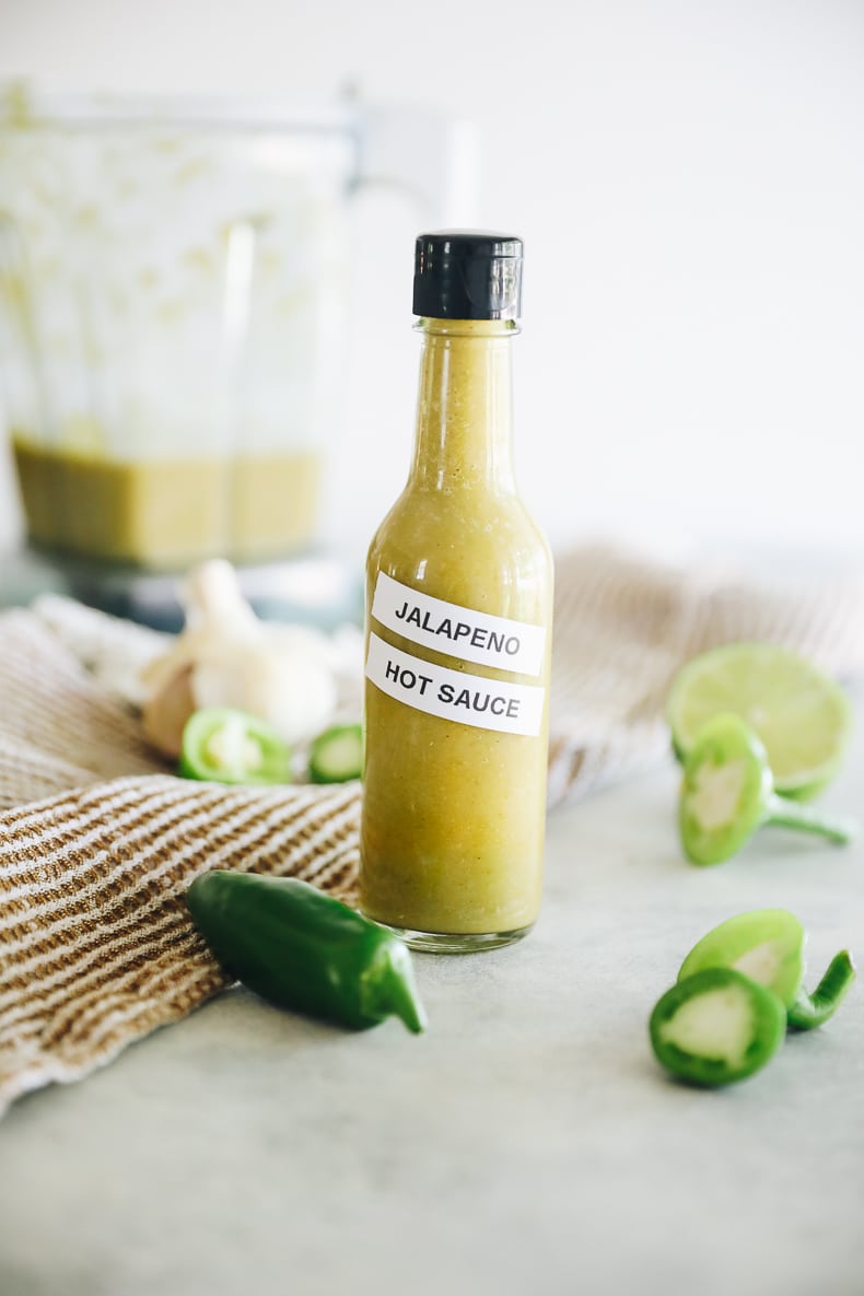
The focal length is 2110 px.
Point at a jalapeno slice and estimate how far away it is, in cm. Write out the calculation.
Location: (716, 1027)
Opposite edges: (651, 1038), (785, 1015)
Apparent span = sqrt((785 - 651)^2 + (1038 - 1015)^2) = 136 px
Real span: about 2.9 cm
Depth = focal length * real span / apparent span = 2110 * 2.9 / 136 = 45.0 cm
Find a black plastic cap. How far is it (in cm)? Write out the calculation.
Location: (468, 275)
Opposite edges: (415, 272), (521, 278)
Apparent span = sqrt((521 - 415)^2 + (278 - 272)^2) = 106 px
Real span: about 2.4 cm
Depth = focal length * real span / apparent span = 2110 * 2.4 / 106 = 47.8 cm
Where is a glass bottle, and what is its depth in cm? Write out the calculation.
Location: (458, 635)
Opposite edges: (454, 952), (469, 236)
Apparent span = sqrt((469 - 454)^2 + (952 - 236)^2) = 716 px
Real span: about 16.8 cm
Depth = focal length * real span / apparent span = 2110 * 16.8 / 716 = 49.5 cm
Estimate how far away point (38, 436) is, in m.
0.754
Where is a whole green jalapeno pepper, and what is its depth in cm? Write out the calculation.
Location: (306, 950)
Opposite edges: (189, 890), (425, 1015)
Apparent span = sqrt((425 - 189)^2 + (1015 - 890)^2) = 267 px
Real span: about 5.9 cm
Depth = focal length * real span / apparent span = 2110 * 5.9 / 267 = 46.6 cm
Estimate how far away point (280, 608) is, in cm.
74.8
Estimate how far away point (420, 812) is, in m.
0.499
